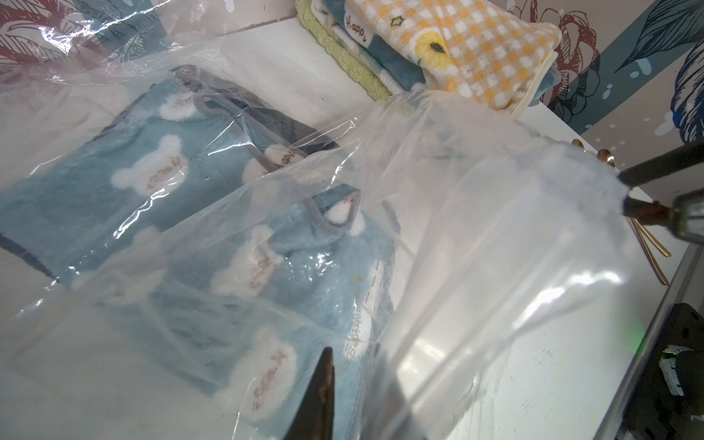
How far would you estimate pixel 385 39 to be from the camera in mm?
316

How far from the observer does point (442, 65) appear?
0.289 m

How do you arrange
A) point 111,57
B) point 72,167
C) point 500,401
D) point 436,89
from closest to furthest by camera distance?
point 72,167
point 500,401
point 436,89
point 111,57

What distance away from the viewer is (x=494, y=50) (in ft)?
1.058

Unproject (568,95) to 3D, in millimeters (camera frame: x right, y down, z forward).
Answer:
(450, -231, 509)

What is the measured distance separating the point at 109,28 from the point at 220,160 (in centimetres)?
30.3

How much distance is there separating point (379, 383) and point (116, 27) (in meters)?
0.537

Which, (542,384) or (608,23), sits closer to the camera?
(542,384)

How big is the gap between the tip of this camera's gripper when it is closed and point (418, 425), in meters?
0.201

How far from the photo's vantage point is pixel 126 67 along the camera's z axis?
1.123 ft

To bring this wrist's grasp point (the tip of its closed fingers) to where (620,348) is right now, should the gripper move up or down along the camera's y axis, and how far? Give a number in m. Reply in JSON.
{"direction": "down", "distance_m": 0.104}

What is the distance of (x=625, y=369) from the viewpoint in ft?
0.964

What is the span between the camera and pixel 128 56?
35.0 centimetres

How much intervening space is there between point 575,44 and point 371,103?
0.422 meters

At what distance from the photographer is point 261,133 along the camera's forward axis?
10.33 inches

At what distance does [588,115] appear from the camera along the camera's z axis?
49.7 centimetres

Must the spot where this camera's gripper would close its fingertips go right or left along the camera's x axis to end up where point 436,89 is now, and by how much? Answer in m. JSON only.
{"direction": "right", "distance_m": 0.108}

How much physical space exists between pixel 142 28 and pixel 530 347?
2.146 ft

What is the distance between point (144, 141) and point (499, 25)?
17.25 inches

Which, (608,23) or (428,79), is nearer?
(428,79)

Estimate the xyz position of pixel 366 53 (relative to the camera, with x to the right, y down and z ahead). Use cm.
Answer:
(2.5, -22.7, 37.0)

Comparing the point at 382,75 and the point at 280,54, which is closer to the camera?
the point at 382,75

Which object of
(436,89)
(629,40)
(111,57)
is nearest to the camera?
(436,89)

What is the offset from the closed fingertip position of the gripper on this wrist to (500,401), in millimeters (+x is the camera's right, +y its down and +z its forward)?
(156, 131, 161)

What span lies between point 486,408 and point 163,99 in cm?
44.1

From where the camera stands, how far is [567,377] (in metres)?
0.279

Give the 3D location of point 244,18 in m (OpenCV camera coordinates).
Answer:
(-0.187, -0.325, 0.435)
